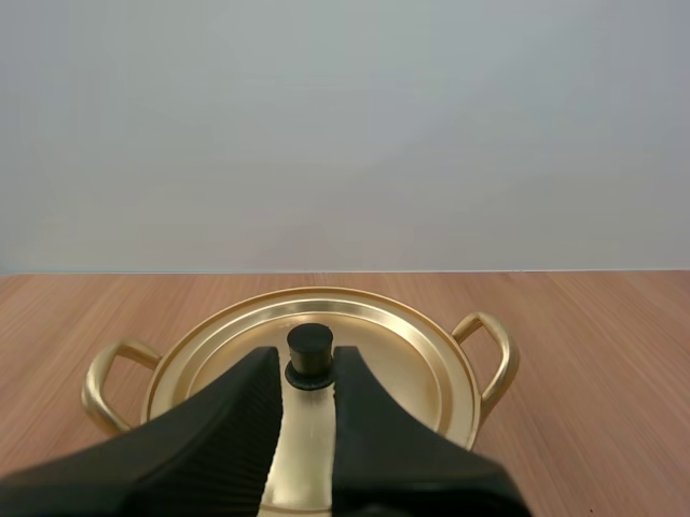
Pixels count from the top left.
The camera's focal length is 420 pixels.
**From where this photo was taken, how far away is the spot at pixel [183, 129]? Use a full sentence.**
The camera sees the spot at pixel [183, 129] at a depth of 36.8 centimeters.

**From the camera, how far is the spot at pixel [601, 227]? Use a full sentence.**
The estimated depth of the spot at pixel [601, 227] from the camera is 44.0 centimeters.

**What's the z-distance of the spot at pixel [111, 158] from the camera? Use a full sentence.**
In camera coordinates, the spot at pixel [111, 158] has a depth of 37.7 centimeters.

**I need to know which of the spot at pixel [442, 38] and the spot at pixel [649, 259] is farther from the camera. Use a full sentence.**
Checking the spot at pixel [442, 38] against the spot at pixel [649, 259], the farther from the camera turns out to be the spot at pixel [649, 259].

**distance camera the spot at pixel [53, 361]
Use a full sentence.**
Seen from the camera, the spot at pixel [53, 361] lies at a depth of 32.3 centimeters.

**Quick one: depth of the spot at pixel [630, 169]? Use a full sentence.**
The spot at pixel [630, 169] appears at a camera distance of 40.9 centimeters.

